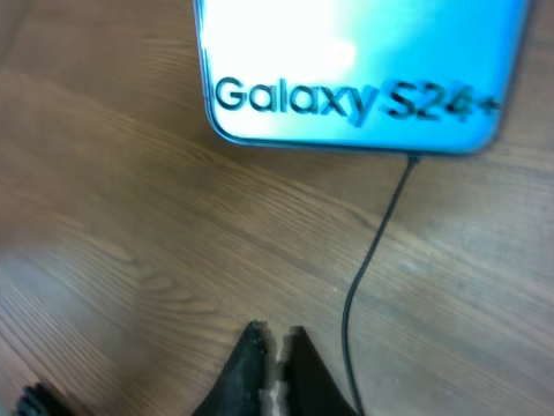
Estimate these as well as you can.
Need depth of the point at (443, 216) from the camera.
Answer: Somewhere near 34.3 centimetres.
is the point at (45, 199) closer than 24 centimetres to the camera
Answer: No
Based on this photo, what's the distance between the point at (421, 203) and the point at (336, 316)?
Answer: roughly 13.5 centimetres
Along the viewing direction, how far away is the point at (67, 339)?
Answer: Depth: 48.8 centimetres.
